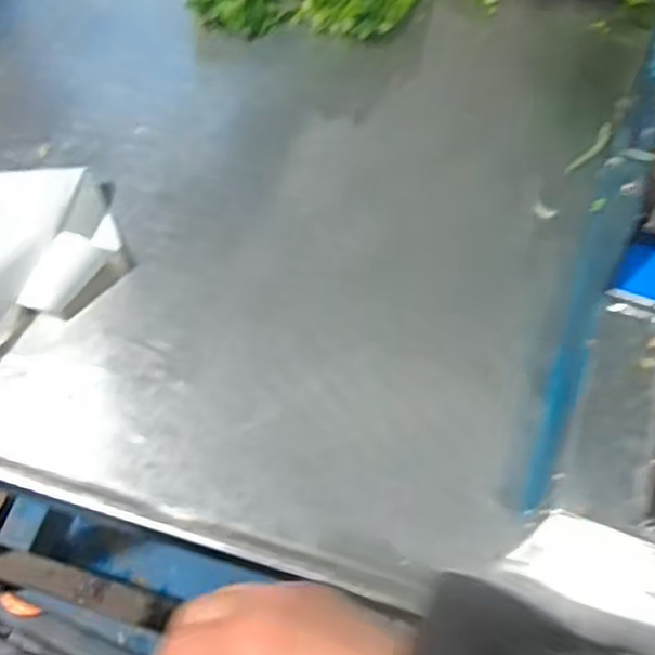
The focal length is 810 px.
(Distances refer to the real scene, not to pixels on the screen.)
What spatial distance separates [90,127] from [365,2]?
0.963 ft

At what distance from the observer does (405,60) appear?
0.782 meters

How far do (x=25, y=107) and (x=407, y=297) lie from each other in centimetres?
40.1

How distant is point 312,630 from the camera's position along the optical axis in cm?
33.7

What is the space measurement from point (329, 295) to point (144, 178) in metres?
0.200

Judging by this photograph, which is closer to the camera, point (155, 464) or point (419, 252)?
point (155, 464)

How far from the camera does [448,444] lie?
590 millimetres

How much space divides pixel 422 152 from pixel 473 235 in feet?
0.321

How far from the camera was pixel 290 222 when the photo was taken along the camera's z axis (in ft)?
2.227

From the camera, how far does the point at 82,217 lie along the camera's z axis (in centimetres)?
65.4

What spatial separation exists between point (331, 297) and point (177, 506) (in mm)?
199

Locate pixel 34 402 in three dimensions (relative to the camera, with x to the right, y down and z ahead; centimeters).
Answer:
(-21.6, 5.4, 59.3)

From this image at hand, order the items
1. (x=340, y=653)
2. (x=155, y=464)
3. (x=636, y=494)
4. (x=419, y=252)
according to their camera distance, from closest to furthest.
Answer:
(x=340, y=653), (x=636, y=494), (x=155, y=464), (x=419, y=252)

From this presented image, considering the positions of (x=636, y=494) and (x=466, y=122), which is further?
(x=466, y=122)

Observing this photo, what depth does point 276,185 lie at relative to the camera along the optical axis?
2.283ft

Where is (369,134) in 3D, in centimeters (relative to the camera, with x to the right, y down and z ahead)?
(3.9, -17.7, 72.8)

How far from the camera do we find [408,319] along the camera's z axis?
0.639m

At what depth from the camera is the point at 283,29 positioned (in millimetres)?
791

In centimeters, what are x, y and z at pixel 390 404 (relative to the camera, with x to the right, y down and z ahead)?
(4.5, 5.4, 60.4)

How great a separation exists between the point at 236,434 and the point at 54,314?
0.179 metres

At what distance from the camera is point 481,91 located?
0.759 metres

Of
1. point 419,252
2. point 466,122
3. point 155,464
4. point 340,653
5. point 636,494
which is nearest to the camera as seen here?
point 340,653

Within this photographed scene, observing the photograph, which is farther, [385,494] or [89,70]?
[89,70]
